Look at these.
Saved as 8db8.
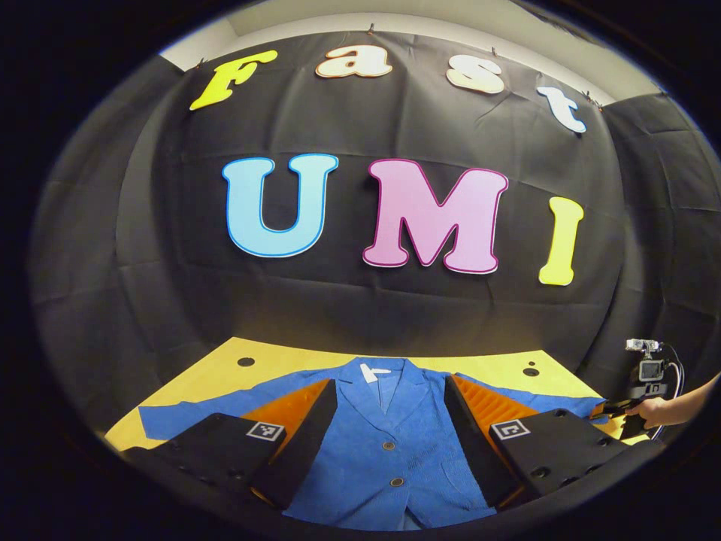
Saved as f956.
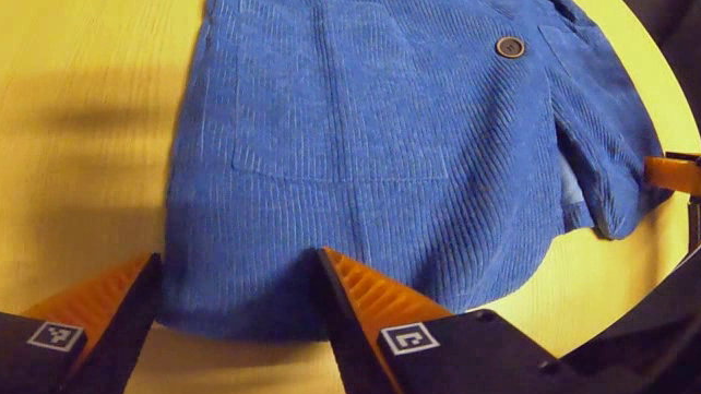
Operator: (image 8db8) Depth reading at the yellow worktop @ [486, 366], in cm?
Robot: 55.1 cm
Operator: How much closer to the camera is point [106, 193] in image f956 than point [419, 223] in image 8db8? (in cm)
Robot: 42.5 cm
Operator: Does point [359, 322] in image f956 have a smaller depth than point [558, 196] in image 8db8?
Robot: yes
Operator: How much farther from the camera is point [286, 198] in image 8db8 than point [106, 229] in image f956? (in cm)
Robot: 44.9 cm
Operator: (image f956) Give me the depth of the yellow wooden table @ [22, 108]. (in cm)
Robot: 13.7 cm
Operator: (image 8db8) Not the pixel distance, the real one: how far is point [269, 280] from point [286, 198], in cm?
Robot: 26.1 cm
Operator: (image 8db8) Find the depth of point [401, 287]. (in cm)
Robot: 62.1 cm
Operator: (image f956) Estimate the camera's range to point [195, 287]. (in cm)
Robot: 13.8 cm
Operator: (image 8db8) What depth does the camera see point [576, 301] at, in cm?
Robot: 55.0 cm
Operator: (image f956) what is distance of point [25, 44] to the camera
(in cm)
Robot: 14.6 cm
